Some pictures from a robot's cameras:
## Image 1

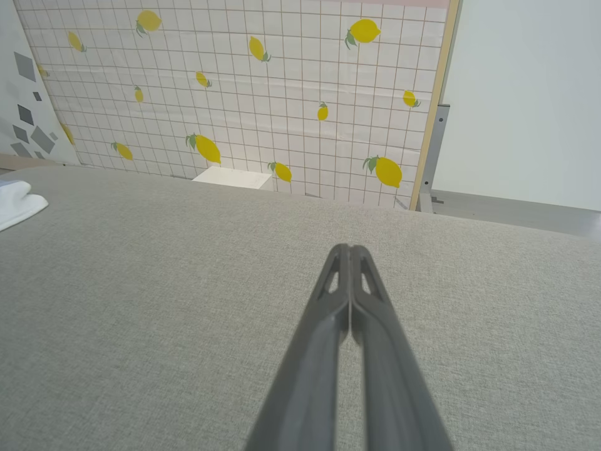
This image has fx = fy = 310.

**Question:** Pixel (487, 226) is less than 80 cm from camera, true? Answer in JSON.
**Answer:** {"estimate": true}

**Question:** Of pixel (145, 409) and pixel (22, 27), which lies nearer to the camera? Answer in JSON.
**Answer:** {"estimate": "pixel (145, 409)"}

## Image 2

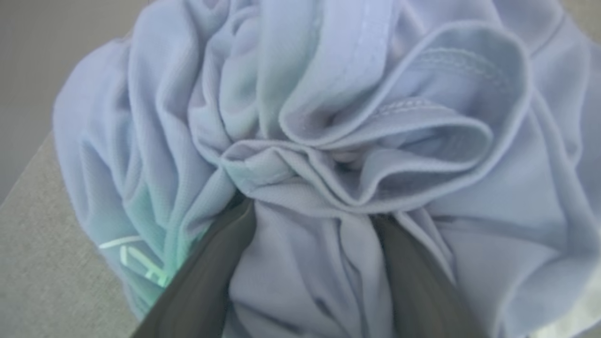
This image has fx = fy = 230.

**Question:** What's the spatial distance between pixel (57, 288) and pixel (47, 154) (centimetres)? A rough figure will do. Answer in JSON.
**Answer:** {"estimate_cm": 7}

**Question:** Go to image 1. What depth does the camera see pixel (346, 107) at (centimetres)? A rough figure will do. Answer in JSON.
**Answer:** {"estimate_cm": 83}

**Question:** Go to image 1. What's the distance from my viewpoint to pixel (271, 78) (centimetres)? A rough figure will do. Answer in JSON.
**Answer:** {"estimate_cm": 85}

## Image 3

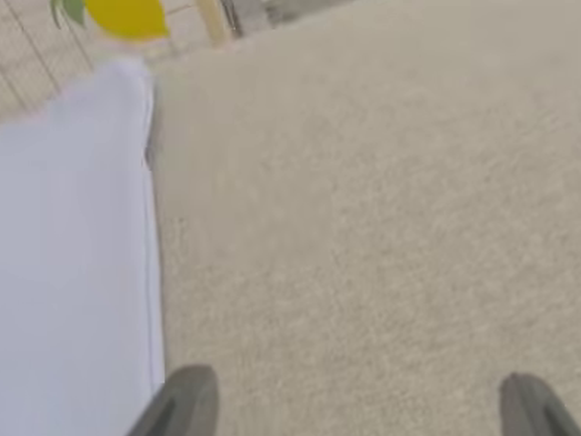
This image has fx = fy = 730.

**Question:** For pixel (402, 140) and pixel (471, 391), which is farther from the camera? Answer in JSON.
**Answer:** {"estimate": "pixel (402, 140)"}

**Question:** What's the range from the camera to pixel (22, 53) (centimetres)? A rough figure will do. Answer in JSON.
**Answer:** {"estimate_cm": 89}

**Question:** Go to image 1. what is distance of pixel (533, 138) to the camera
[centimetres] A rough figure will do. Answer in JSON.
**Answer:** {"estimate_cm": 88}

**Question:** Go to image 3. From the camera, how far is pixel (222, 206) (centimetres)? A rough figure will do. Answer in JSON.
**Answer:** {"estimate_cm": 29}

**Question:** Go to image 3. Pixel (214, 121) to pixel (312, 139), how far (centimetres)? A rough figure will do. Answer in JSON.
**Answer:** {"estimate_cm": 6}

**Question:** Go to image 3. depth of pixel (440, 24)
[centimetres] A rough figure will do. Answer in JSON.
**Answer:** {"estimate_cm": 37}

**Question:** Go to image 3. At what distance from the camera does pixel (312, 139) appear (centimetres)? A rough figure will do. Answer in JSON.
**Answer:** {"estimate_cm": 31}

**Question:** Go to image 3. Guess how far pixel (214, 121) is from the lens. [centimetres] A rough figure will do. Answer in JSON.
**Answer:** {"estimate_cm": 35}

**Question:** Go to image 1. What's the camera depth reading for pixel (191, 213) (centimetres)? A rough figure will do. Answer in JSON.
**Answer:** {"estimate_cm": 42}

